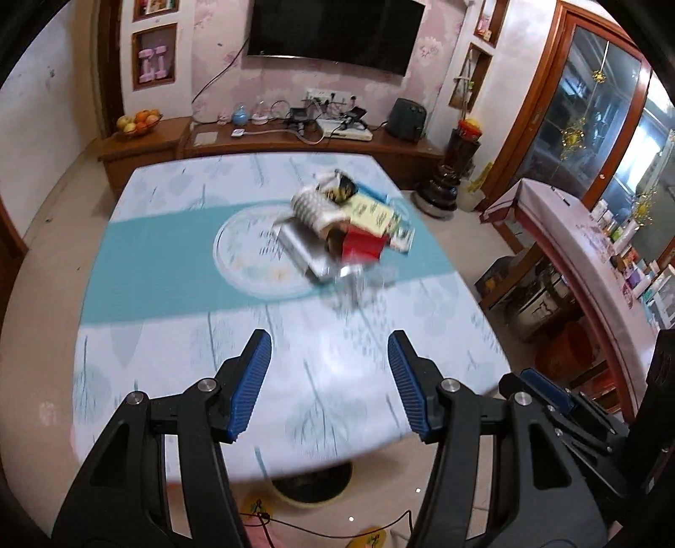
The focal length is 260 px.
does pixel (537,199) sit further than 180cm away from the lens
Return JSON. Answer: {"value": false}
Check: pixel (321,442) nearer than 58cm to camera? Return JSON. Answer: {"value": true}
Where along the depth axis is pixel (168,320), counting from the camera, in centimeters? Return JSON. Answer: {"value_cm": 28.9}
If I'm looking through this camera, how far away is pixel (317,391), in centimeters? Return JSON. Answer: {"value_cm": 27.4}
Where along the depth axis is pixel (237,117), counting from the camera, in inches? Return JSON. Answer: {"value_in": 55.8}
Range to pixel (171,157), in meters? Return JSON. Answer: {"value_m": 1.055}
